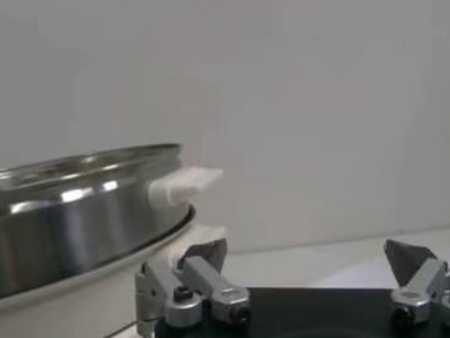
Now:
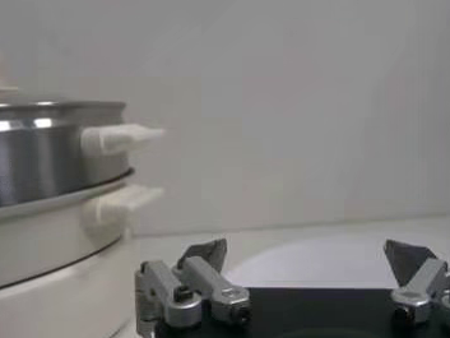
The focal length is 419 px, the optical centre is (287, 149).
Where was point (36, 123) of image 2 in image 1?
[105, 186]
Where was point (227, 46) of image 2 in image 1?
[266, 64]
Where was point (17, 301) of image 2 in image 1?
out of view
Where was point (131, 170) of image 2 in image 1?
[193, 210]
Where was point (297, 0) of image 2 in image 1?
[335, 12]
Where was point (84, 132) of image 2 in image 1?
[150, 186]
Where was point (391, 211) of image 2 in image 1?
[443, 219]
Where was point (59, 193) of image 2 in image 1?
[131, 250]
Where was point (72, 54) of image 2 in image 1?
[115, 83]
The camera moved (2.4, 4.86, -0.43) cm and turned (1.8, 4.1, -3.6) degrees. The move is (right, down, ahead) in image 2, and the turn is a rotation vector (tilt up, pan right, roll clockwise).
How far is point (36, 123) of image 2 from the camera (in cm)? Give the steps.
Same point in image 1: (105, 186)
Lens distortion: small
Corrected for the turn = (105, 186) rotated by (-1.8, -4.1, 3.6) degrees = (65, 188)
Disparity in y = 188 - 123 = 65 px
Pixels from centre = 188 - 149 = 39 px
Depth = (focal length × move down - pixels from centre × move ahead) / disparity = (419 × 4.86 - 39 × (-0.43)) / 65 = (2036.34 - (-16.77)) / 65 = 2053.11 / 65 = 31.6 cm
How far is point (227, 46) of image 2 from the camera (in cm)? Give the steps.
Same point in image 1: (266, 64)
Lens distortion: small
Corrected for the turn = (266, 64) rotated by (-1.8, -4.1, 3.6) degrees = (241, 75)
Disparity in y = 75 - 46 = 29 px
Pixels from centre = 75 - 149 = -74 px
Depth = (focal length × move down - pixels from centre × move ahead) / disparity = (419 × 4.86 - (-74) × (-0.43)) / 29 = (2036.34 - 31.82) / 29 = 2004.52 / 29 = 69.1 cm
